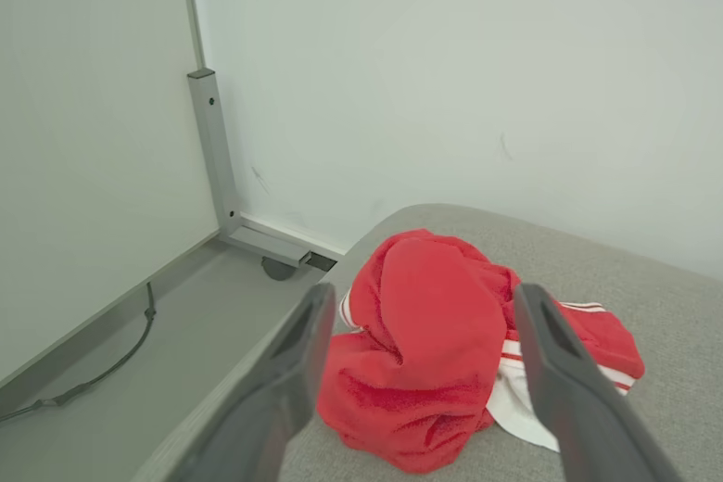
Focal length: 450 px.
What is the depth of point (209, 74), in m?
0.71
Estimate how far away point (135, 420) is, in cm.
64.2
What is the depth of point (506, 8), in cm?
53.2
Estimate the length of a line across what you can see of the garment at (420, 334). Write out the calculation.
True size ≈ 15.3 cm
Edges: (402, 232), (443, 465)
Apparent size = sqrt((443 - 402)^2 + (465 - 232)^2) = 237 px
